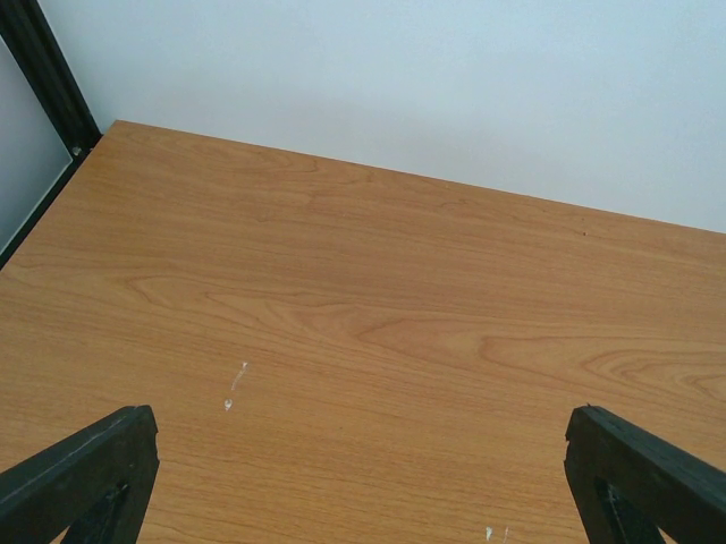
How far are the surface at 655,493 and the surface at 500,483 from each other, in meters? Leave out the unit.
Answer:
0.287
Now determine: the surface at 362,417 or the surface at 655,493, which is farther from the camera?
Answer:
surface at 362,417
What's the distance to the surface at 500,483 from the camera position, in meters? Leave out the unit.
Answer:
0.322
what depth is the surface at 209,333 at
Report lengths in meters. Leave out the unit.
Answer:
0.363
Is the surface at 332,408 located more distant from the camera compared to the surface at 549,281? Return a boolean.
Answer:
false
